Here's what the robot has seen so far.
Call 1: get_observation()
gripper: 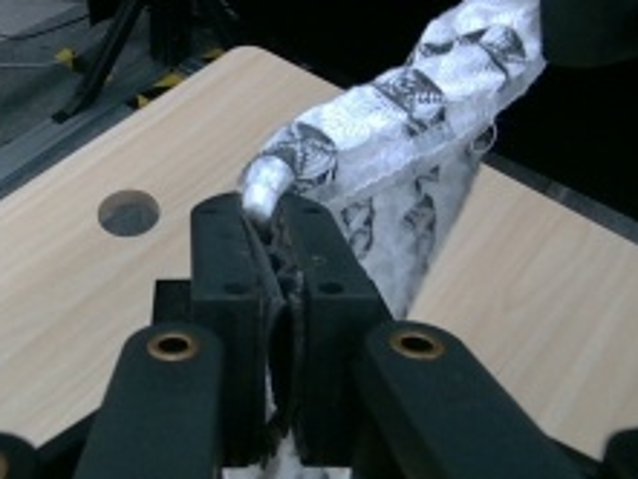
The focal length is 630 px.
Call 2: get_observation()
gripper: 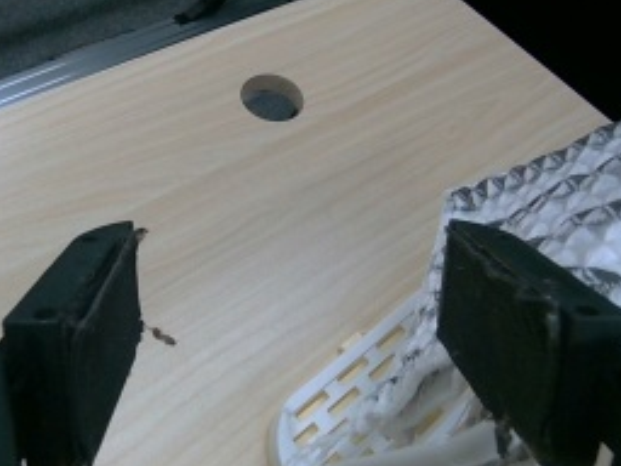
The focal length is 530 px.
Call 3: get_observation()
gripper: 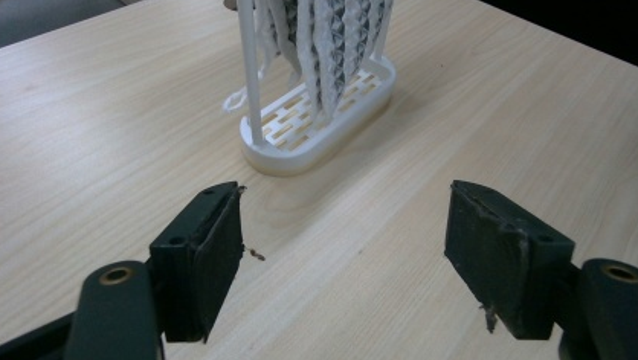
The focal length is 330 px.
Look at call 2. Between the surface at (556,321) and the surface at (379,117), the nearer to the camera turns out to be the surface at (556,321).
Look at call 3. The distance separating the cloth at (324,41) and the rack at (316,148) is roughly 8.6 cm.
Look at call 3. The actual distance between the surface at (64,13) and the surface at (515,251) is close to 202.2 cm.
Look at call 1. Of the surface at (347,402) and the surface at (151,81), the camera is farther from the surface at (151,81).
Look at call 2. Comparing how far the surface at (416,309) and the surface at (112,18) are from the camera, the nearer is the surface at (416,309).
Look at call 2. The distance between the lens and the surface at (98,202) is 31.9 cm.
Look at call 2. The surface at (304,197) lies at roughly 36.1 cm from the camera.
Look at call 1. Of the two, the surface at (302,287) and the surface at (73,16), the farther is the surface at (73,16).
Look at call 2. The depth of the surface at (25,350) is 6.2 cm.
